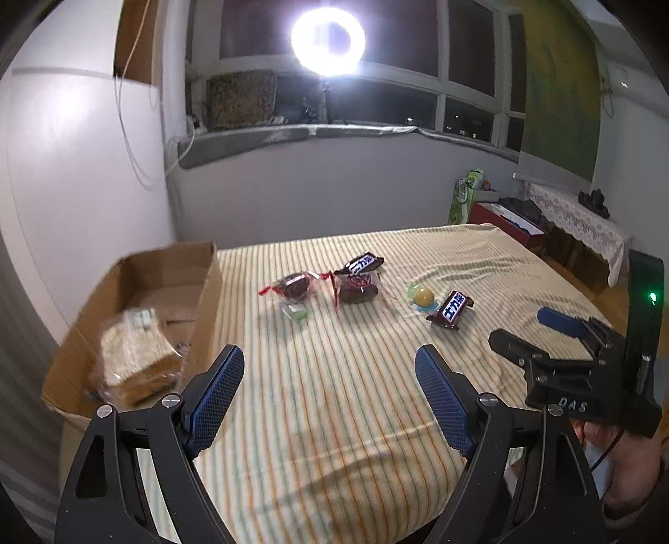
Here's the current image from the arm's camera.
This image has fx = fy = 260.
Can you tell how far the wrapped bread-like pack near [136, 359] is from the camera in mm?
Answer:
Roughly 169 mm
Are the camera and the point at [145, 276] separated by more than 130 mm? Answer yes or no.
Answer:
Yes
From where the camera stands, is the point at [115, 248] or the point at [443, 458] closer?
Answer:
The point at [443, 458]
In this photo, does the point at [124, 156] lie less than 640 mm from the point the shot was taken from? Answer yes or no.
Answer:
Yes
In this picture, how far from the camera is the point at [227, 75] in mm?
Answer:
Roughly 956 mm
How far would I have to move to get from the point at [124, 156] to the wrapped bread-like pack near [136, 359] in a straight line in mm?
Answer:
Roughly 450 mm
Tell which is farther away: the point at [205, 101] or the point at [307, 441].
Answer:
The point at [205, 101]
